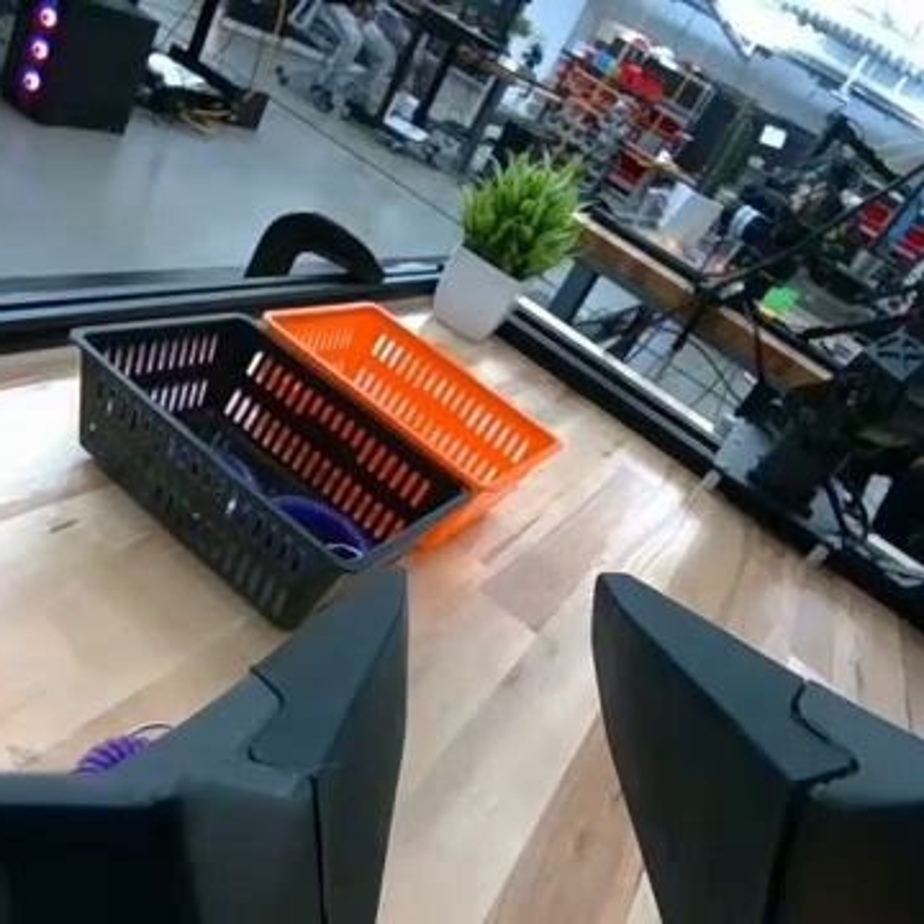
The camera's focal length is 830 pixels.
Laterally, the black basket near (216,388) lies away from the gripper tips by 0.127 m to the left.
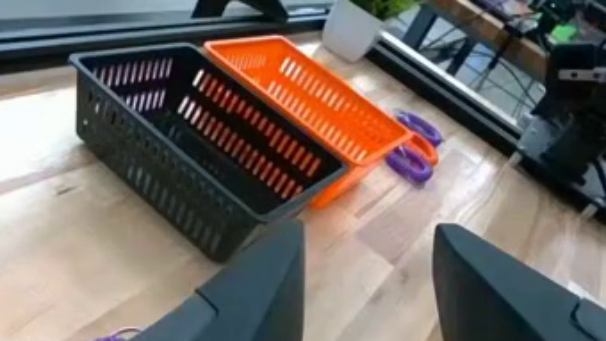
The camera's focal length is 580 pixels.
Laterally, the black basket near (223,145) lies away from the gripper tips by 0.089 m to the left.
